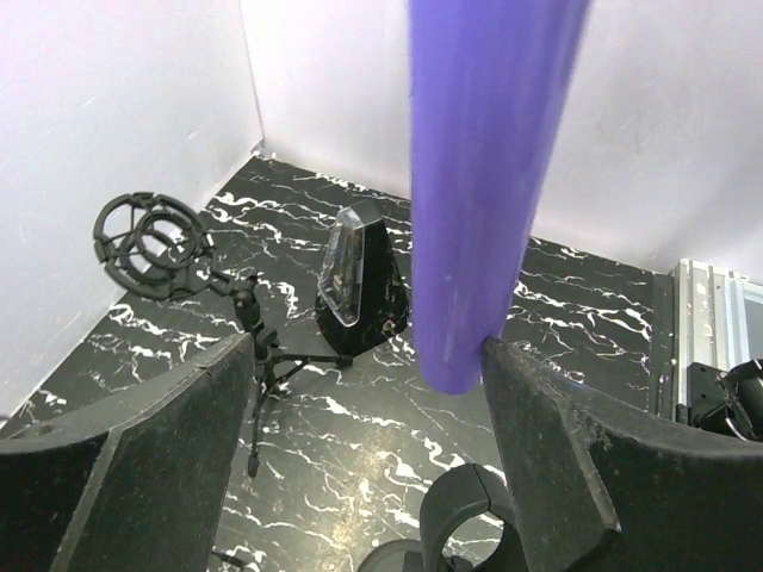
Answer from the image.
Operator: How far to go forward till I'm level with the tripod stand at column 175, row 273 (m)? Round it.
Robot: 0.17 m
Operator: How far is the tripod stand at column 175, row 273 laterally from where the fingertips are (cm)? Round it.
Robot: Left by 16 cm
